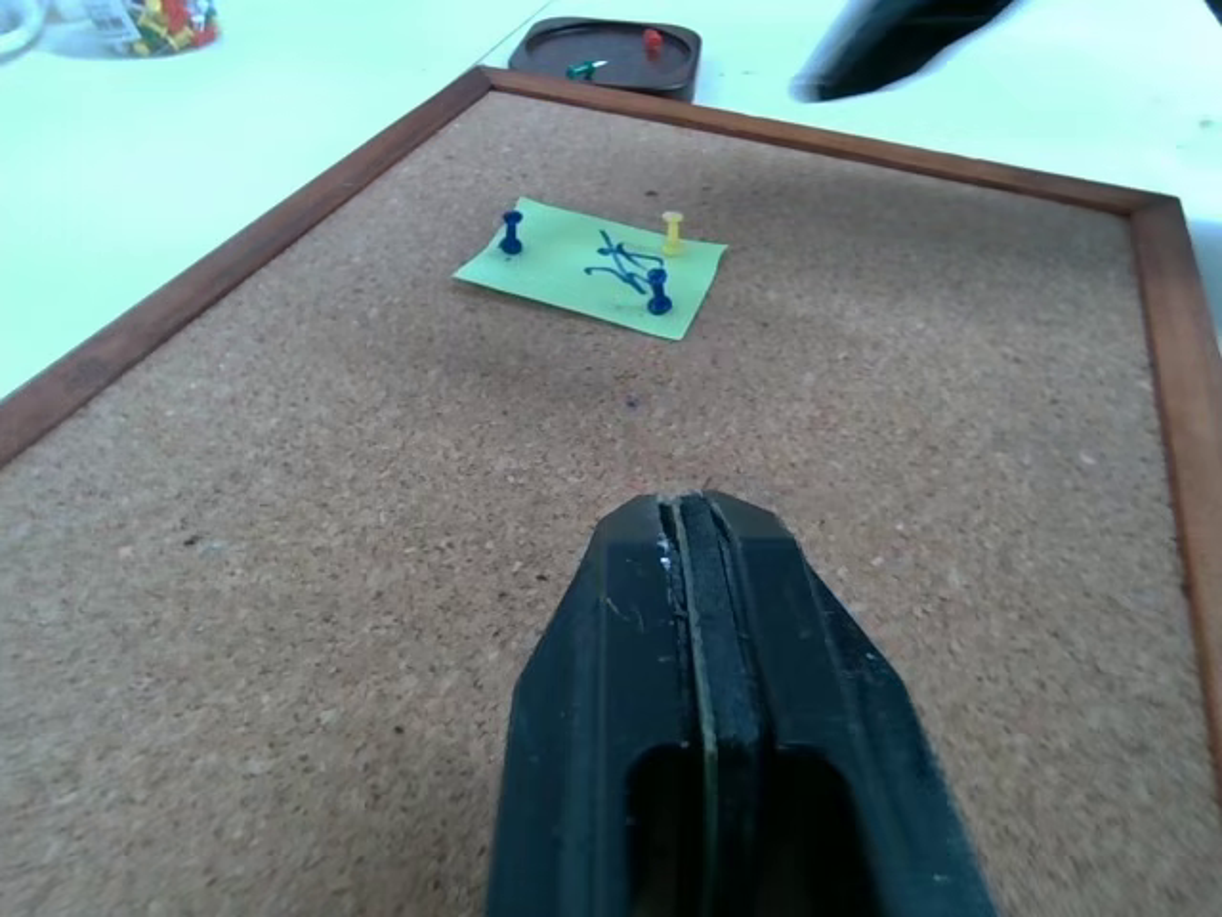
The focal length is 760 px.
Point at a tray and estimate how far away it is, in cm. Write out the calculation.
Position in the image: (606, 48)
Edges: (525, 36), (698, 67)
Size in pixels = sqrt((698 - 525)^2 + (67 - 36)^2) = 176 px
Actual size: about 9.0 cm
Depth = focal length * actual size / size in pixels = 760 * 9.0 / 176 = 38.9 cm
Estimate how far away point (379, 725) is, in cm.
13.7
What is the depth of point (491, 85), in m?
0.333
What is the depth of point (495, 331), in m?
0.216
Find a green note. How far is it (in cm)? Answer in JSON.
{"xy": [590, 266], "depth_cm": 23.8}
